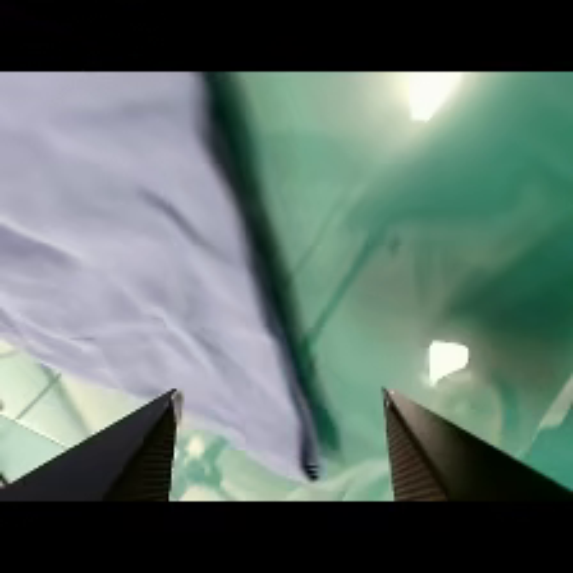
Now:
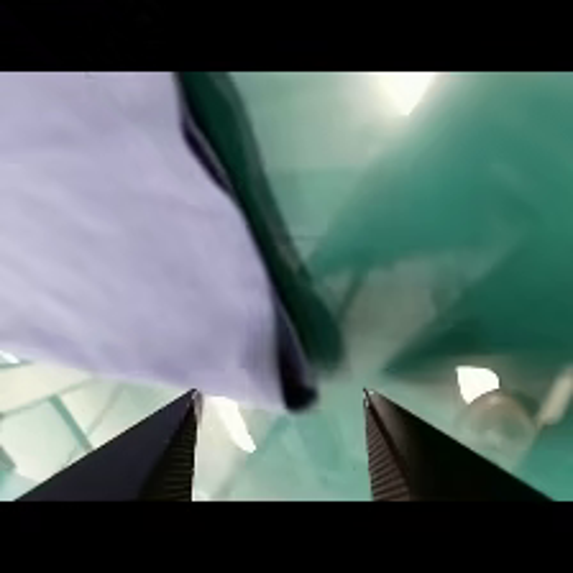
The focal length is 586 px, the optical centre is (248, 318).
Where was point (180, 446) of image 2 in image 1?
on the gripper
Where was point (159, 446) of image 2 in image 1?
on the gripper
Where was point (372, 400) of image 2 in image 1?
on the gripper
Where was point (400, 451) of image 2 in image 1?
on the gripper
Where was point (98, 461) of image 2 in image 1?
on the gripper
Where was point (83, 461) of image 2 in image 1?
on the gripper
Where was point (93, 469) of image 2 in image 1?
on the gripper
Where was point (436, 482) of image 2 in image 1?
on the gripper
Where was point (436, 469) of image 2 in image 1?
on the gripper
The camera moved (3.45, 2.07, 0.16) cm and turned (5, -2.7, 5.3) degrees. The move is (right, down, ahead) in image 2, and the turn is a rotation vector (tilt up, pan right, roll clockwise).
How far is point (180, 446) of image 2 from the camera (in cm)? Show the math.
Same point in image 1: it moves with the camera, so can't triangulate
Depth by eye ≈ 14.5 cm
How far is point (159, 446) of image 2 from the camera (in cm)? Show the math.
Same point in image 1: it moves with the camera, so can't triangulate
Depth by eye ≈ 13.0 cm
